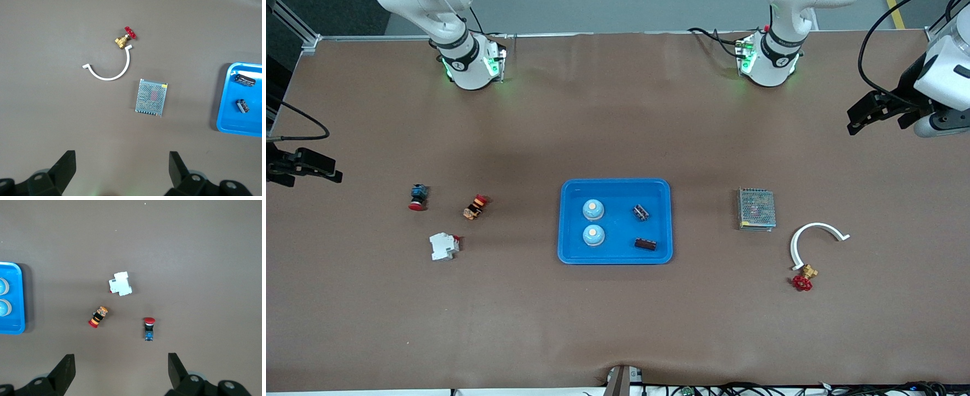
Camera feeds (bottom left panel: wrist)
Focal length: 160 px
Q: So how far away from us is the bells at (4, 307) in this picture?
A: 22.1 in
Q: How far is the spot at (174, 258) from me, looking through this camera?
A: 21.3 in
Q: Based on this photo, what's the distance between the spot at (174, 258) and the bells at (4, 307)?
A: 24.6 in
Q: What's the depth to the spot at (91, 359)?
A: 24.4 in
Q: What is the distance between the camera and the spot at (198, 332)?
A: 23.0 in
Q: What's the depth of the spot at (64, 293) in this frame?
A: 22.7 in
Q: What distance separates the spot at (109, 308) from the camera?
A: 22.9 in
Q: Compute the norm of the vector from the spot at (64, 293) to the spot at (109, 308).
A: 6.9 in
